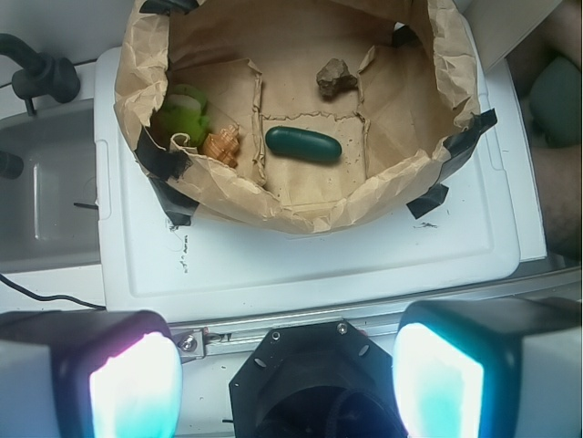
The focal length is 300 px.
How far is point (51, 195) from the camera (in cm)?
35.0
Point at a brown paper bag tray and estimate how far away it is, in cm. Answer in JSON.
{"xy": [301, 205], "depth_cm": 29.8}
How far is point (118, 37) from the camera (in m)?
0.315
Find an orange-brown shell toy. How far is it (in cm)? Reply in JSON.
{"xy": [222, 144], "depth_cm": 27.8}
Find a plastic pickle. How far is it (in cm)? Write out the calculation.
Pixel: (303, 144)
Edges: (265, 137), (340, 153)
Apparent span = √((340 - 265)² + (153 - 137)²) = 77 px
Real span ≈ 7.4 cm
Depth = focal length × real span / apparent span = 300 × 7.4 / 77 = 28.8 cm
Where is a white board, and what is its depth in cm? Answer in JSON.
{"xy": [320, 259], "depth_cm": 29.4}
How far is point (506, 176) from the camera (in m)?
0.299
